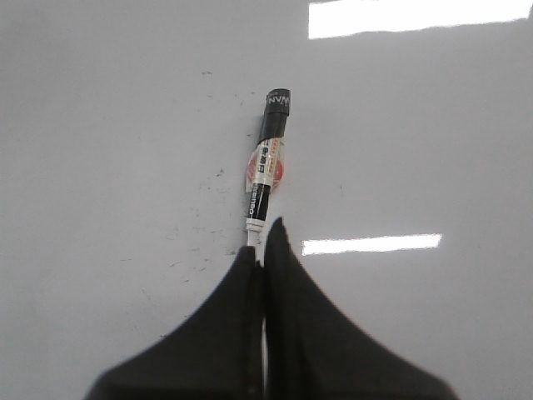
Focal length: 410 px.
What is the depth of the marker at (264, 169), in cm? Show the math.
Real size ≈ 12.3 cm
Edge pixels: (248, 237), (285, 89)
Size in pixels = √((285 − 248)² + (237 − 89)²) = 153 px
Depth = focal length × real size / size in pixels = 410 × 12.3 / 153 = 33.0 cm
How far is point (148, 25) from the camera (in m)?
0.376
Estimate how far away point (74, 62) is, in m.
0.369
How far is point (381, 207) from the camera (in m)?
0.338
